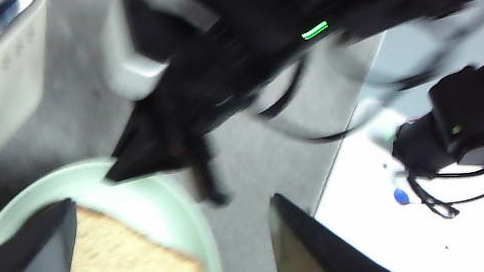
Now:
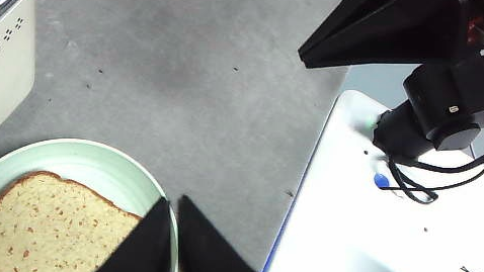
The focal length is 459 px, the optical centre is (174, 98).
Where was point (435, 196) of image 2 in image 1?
[457, 211]
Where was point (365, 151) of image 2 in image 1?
[384, 164]
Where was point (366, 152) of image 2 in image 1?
[385, 165]
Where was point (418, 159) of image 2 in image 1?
[439, 172]
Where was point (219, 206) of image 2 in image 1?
[235, 224]
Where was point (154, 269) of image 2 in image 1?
on the gripper
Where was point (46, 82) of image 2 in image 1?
[54, 92]
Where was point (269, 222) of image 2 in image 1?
hidden
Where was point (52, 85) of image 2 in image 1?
[60, 94]
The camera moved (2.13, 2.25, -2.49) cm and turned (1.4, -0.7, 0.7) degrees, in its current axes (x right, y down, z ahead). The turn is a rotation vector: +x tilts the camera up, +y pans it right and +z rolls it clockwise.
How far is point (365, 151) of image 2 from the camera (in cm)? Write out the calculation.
Same point in image 1: (384, 164)
Lens distortion: small
With the camera's turn undone = (384, 164) rotated by (-1.4, 0.7, -0.7) degrees = (392, 173)
Shift in x = 392 - 365 = 27 px
Pixels from centre = 392 - 174 = 218 px
Depth = (focal length * move right - pixels from centre * move ahead) / shift = (459 * 2.13 - 218 * (-2.49)) / 27 = (977.67 - (-542.82)) / 27 = 1520.49 / 27 = 56.3 cm
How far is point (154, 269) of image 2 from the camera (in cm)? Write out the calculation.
Same point in image 1: it moves with the camera, so can't triangulate
Depth by eye ~ 8.8 cm
